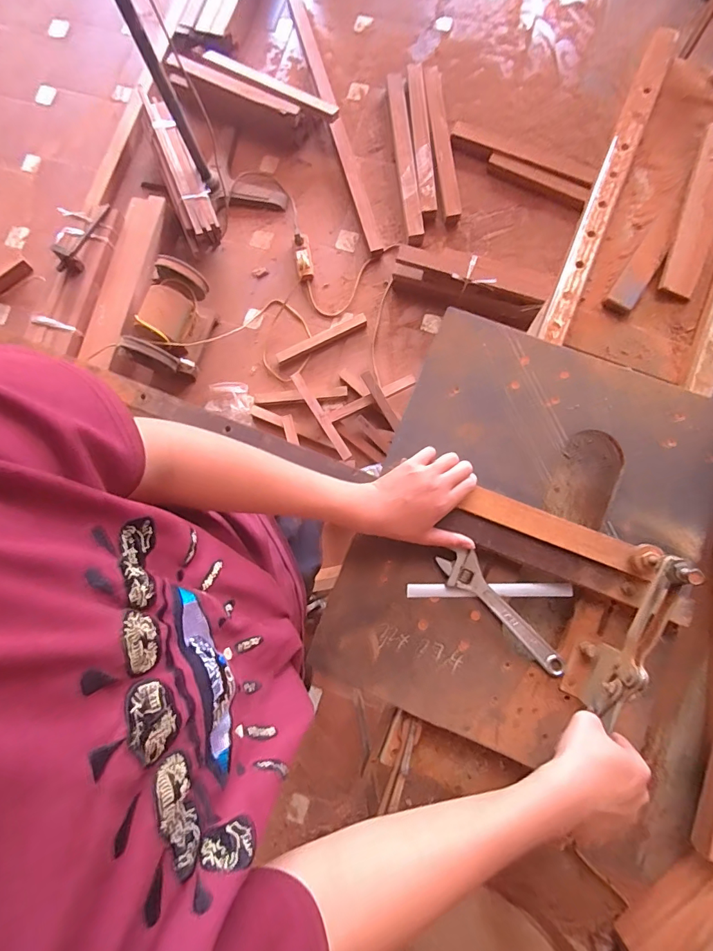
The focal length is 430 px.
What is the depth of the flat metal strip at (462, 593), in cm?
53.1
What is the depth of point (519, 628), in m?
0.510
